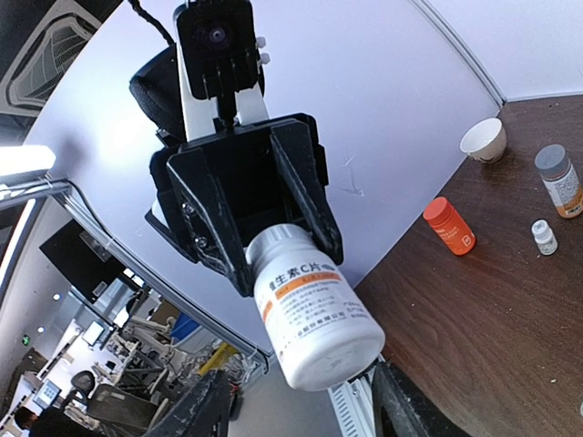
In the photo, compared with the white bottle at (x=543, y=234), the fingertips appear lower.
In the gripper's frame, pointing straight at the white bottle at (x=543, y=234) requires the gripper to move down.
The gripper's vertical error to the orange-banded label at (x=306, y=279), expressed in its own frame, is 3 centimetres up.
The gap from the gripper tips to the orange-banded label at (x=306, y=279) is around 4 centimetres.
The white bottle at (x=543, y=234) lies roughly 42 centimetres from the fingertips.
